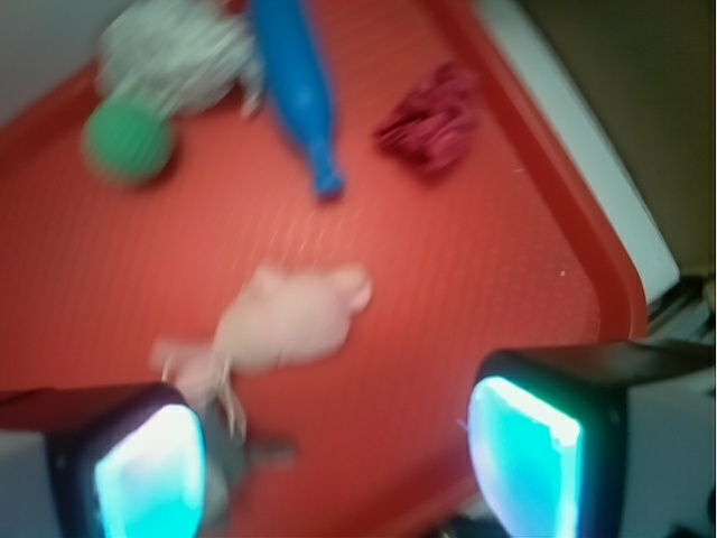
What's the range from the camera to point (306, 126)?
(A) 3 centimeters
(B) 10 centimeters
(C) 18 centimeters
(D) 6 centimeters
C
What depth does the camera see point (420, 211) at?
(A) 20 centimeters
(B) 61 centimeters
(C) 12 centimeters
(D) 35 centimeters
A
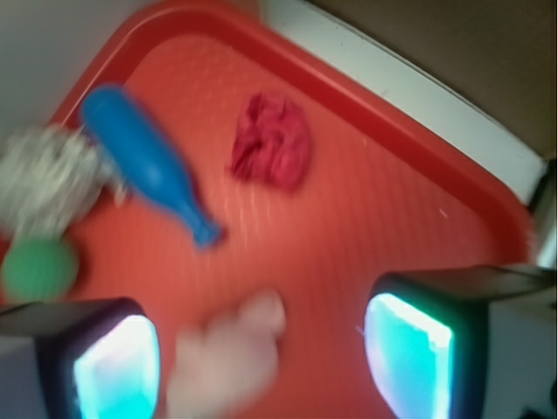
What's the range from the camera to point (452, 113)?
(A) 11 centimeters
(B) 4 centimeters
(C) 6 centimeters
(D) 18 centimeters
D
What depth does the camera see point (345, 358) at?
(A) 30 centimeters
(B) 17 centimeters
B
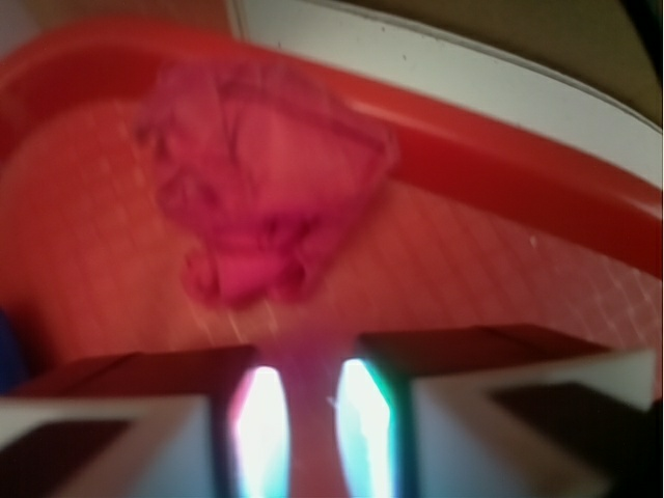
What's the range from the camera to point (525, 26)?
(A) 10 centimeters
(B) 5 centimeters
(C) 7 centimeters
A
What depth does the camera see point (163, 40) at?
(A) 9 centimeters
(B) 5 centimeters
A
